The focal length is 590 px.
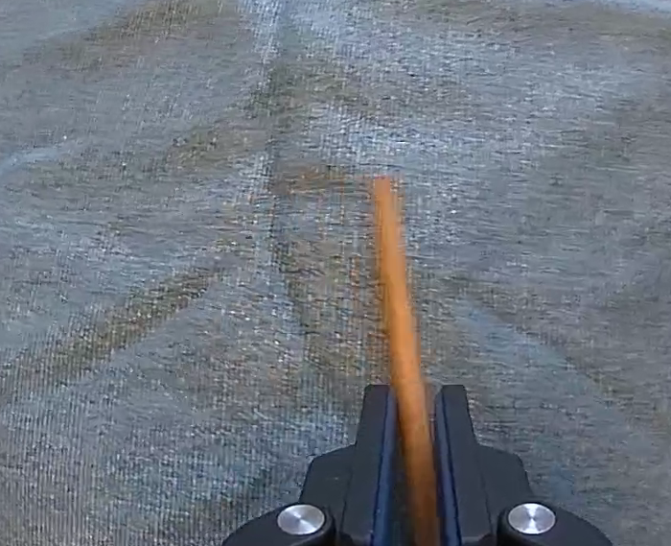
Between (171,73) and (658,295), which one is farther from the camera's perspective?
(171,73)

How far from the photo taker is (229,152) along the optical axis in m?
0.153

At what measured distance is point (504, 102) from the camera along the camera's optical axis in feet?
0.502

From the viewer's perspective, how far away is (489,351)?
13.5 cm

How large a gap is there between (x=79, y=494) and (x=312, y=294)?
78 mm

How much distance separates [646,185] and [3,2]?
0.225 metres

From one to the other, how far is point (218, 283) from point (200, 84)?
5.9cm

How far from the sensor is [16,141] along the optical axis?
158 millimetres

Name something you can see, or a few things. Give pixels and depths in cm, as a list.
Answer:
- wooden chopstick (398, 303): 13.7 cm
- blue towel (470, 15): 16.2 cm

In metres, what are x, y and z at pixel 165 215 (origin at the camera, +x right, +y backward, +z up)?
(-0.045, -0.149, 0.015)

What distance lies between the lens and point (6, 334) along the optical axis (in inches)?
5.58

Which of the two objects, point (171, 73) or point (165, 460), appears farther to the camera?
point (171, 73)

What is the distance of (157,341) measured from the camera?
0.459 feet

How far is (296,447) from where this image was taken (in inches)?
5.17

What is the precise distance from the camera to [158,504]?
12.9 centimetres

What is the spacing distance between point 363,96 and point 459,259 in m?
0.052

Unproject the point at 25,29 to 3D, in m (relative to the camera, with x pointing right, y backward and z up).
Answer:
(-0.110, -0.171, 0.081)
